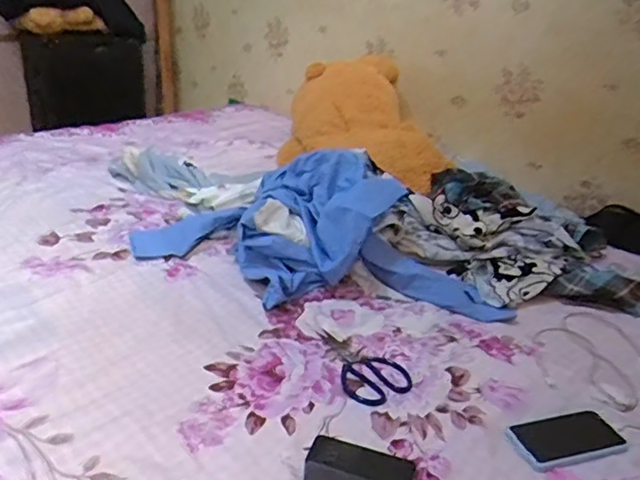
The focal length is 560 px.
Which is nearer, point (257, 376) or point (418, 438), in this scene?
point (418, 438)

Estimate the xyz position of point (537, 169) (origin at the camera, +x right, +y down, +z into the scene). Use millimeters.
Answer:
(624, -201, 1596)

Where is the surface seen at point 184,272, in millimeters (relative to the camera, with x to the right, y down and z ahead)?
(-265, 63, 1094)

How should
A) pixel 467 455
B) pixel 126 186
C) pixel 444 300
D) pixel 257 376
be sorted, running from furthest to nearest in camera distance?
pixel 126 186
pixel 444 300
pixel 257 376
pixel 467 455

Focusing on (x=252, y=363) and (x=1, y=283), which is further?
(x=1, y=283)

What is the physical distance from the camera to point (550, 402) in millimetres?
868

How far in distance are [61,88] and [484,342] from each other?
6.460ft

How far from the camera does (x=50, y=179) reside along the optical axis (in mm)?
1417

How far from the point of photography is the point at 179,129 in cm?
184.2

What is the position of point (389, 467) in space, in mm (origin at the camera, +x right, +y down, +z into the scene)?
(85, 278, 679)

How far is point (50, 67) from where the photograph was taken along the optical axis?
2.185m

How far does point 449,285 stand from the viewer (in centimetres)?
112.6

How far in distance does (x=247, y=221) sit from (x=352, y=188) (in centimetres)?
20.9

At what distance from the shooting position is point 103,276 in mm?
1057

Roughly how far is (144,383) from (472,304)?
2.056 ft

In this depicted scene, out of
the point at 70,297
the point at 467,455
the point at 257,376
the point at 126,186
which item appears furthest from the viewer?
the point at 126,186

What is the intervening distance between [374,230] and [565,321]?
41.1 cm

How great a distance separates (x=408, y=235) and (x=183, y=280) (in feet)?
1.552

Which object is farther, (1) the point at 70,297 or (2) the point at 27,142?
(2) the point at 27,142

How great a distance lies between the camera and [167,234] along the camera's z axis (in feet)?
3.799

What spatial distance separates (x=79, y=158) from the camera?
157.2 cm

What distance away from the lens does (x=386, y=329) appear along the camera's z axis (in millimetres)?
1001

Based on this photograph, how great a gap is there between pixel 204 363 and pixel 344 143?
0.750 m
